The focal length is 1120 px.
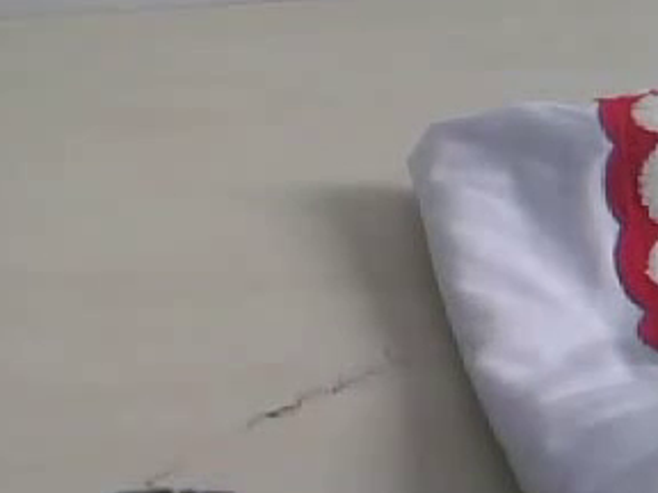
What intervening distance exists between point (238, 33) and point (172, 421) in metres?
0.321

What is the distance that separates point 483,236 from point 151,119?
0.202 meters

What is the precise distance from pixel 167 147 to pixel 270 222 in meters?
0.086

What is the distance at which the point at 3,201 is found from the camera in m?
0.496

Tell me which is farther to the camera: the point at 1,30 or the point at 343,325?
the point at 1,30

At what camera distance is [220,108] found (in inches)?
22.30

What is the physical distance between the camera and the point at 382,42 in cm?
62.7

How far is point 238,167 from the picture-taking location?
51.7cm

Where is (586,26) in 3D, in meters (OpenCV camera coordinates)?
(0.135, -0.117, 0.633)

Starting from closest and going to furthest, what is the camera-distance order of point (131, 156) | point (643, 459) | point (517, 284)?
point (643, 459), point (517, 284), point (131, 156)

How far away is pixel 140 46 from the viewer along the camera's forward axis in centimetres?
63.2

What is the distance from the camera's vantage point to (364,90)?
1.898 feet

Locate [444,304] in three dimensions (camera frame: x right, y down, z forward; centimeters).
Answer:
(4.2, 2.2, 43.0)

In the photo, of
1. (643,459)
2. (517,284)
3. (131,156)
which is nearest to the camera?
(643,459)

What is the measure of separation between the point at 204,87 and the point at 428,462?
0.287 metres

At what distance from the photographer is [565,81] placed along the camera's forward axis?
22.82 inches

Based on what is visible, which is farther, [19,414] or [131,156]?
[131,156]

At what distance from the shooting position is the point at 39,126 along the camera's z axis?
555 millimetres

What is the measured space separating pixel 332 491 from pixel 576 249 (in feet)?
0.451

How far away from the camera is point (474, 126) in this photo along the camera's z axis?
46.7cm

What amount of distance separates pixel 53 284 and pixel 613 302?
0.689 feet

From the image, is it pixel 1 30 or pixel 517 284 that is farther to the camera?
pixel 1 30

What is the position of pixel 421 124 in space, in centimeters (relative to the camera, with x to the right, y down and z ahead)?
(4.3, -5.8, 54.7)
